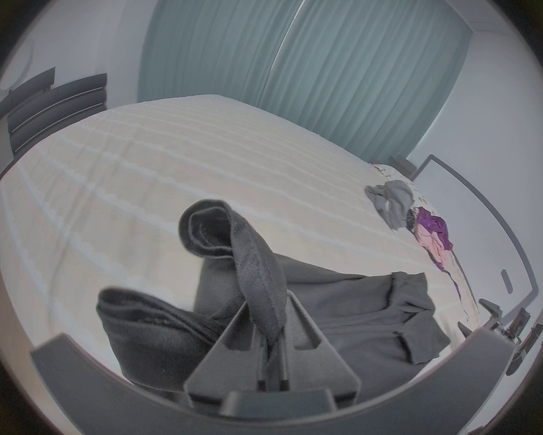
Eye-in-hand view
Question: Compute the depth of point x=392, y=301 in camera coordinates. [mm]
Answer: 174

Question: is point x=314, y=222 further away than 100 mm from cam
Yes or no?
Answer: yes

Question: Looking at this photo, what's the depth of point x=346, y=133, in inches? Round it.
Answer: 51

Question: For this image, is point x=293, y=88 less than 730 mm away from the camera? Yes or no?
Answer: no

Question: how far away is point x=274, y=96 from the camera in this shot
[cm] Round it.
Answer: 118

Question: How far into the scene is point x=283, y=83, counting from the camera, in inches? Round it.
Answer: 43

